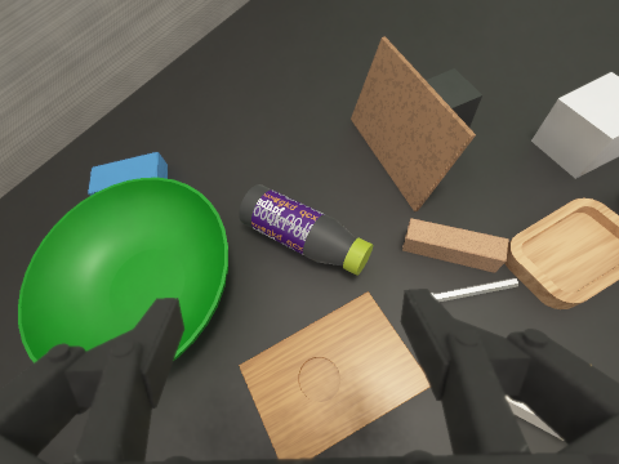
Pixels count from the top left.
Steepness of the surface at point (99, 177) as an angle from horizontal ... 0°
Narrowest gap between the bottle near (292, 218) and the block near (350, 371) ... 1.7cm
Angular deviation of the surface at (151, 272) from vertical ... 90°
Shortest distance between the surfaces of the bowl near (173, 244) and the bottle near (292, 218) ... 2.1cm
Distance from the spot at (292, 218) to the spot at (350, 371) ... 13.3cm
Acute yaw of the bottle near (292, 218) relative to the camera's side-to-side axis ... 31°
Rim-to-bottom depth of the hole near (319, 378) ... 0.5cm
